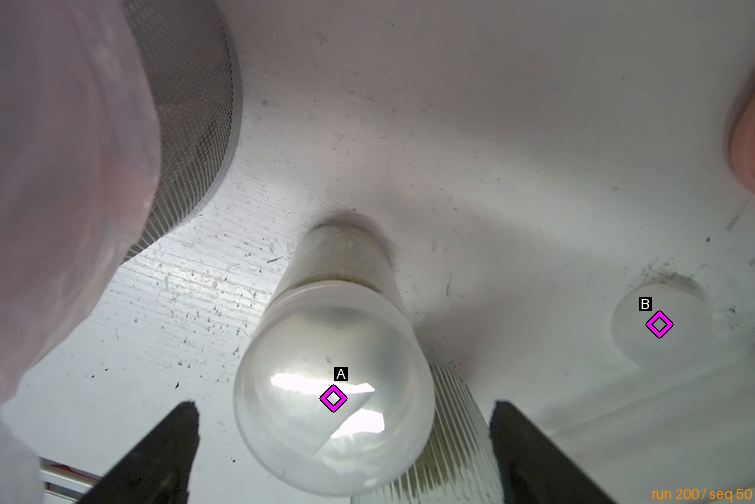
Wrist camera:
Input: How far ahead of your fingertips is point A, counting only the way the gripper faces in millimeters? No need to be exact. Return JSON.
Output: {"answer_mm": 10}
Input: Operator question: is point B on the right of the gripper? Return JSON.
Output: {"answer": true}
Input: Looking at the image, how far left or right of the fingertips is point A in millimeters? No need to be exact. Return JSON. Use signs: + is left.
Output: {"left_mm": 3}
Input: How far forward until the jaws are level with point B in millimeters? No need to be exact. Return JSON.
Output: {"answer_mm": 123}
